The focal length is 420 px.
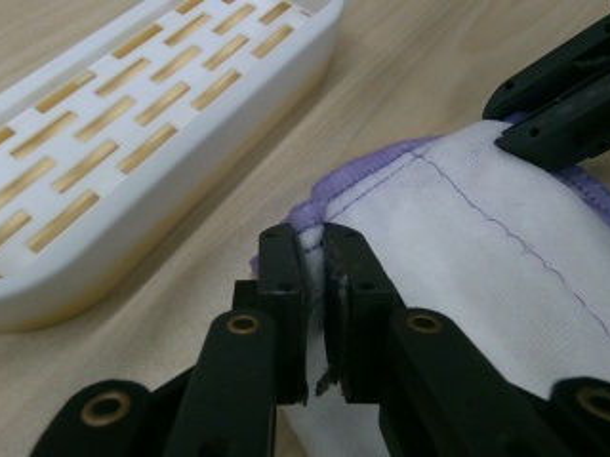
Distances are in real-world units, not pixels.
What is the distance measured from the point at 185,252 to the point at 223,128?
0.038 meters

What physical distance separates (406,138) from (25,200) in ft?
0.402

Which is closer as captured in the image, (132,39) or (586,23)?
(132,39)

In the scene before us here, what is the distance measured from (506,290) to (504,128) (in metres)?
0.051

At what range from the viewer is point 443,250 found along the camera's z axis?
10.8cm

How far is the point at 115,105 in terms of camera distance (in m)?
0.126

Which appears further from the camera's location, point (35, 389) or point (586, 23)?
point (586, 23)

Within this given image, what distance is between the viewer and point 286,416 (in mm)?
85

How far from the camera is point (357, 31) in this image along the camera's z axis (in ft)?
0.576

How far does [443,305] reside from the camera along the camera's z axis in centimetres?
10.0

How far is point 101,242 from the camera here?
0.096m

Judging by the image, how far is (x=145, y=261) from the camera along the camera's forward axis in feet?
0.380

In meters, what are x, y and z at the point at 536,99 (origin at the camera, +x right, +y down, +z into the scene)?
(0.071, -0.040, 0.133)

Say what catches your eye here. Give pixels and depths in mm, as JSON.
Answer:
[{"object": "rack", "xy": [107, 143], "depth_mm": 119}]

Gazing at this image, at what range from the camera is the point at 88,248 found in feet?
0.305

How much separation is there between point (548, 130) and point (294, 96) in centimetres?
7.9

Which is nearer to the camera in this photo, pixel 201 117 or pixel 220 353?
pixel 220 353

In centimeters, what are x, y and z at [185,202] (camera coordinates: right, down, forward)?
(-3.5, -0.8, 11.9)
